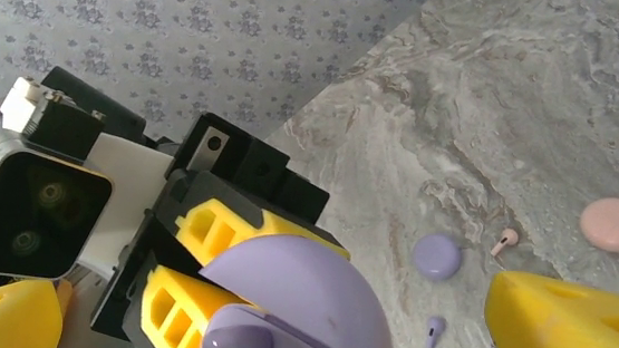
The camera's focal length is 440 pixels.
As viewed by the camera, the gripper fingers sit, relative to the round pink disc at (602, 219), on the left.
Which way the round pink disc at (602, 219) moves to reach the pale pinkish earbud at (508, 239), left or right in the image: left.
